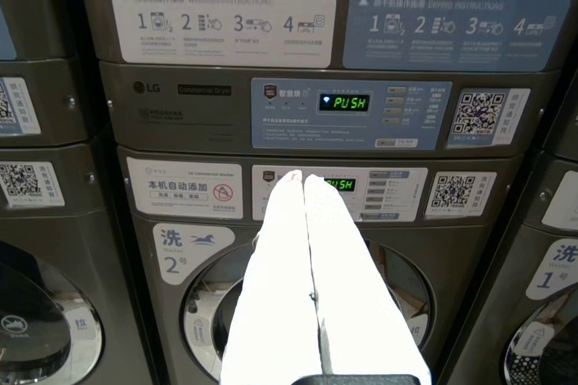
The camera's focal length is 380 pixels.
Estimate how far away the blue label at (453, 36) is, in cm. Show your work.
Actual size ≈ 28.1 cm
Edge pixels: (346, 36), (558, 36)
Apparent size = 558 - 346 = 212 px
Depth = focal length × actual size / apparent size = 380 × 28.1 / 212 = 50.4 cm
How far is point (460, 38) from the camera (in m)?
0.49
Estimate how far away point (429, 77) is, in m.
0.52
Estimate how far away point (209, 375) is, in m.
0.90
